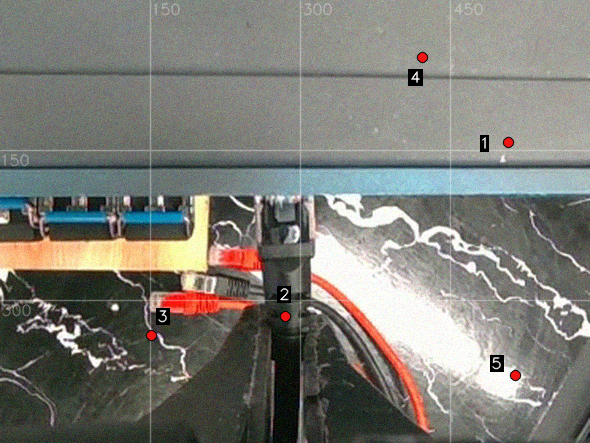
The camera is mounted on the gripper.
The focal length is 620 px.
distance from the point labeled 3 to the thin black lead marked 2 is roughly 299 mm
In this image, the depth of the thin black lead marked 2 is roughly 124 mm.
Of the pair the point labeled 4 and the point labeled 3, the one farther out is the point labeled 3.
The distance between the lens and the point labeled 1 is 112 mm.
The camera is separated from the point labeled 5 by 427 mm.
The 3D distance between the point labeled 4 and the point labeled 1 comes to 22 mm.
